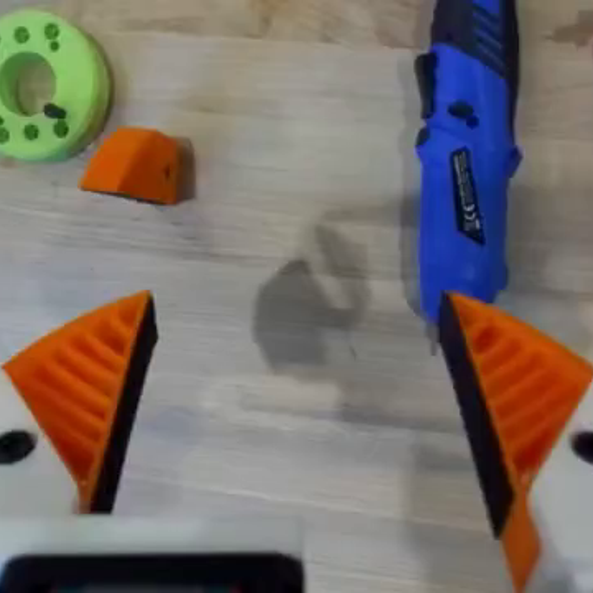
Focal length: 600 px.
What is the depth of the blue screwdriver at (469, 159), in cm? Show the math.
True span ≈ 5.2 cm
Edge pixels: (420, 160), (519, 159)
Span in the image = √((519 - 420)² + (160 - 159)²) = 99 px
Distance = focal length × true span / span in the image = 600 × 5.2 / 99 = 31.5 cm
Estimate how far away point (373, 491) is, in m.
0.374
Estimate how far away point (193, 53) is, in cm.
36.6
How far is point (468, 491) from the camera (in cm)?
36.7
